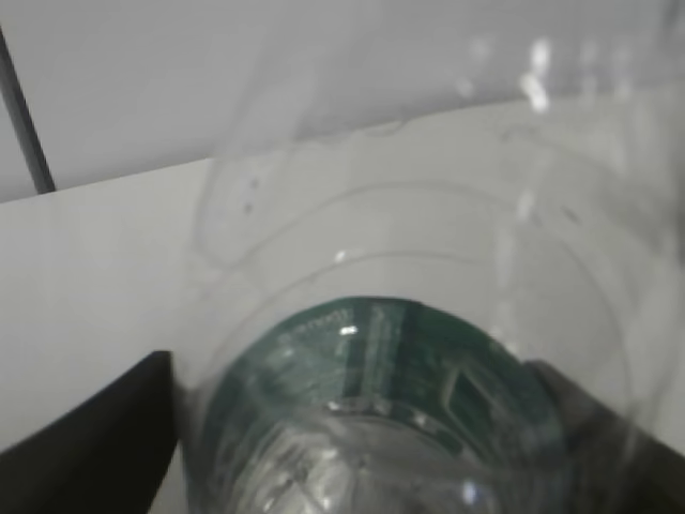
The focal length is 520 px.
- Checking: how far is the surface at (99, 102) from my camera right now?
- Somewhere near 25.7 centimeters.
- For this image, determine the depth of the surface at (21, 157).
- The depth is 25.5 centimeters.
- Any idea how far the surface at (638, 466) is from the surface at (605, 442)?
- approx 0.7 centimeters
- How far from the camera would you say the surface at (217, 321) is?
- It's about 20.1 centimeters away.
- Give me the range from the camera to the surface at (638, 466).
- I'd say 7.8 centimeters.
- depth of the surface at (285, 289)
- Close to 21.8 centimeters.
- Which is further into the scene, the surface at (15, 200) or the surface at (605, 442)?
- I'd go with the surface at (15, 200).
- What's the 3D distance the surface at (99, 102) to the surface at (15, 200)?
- I'd say 6.1 centimeters.
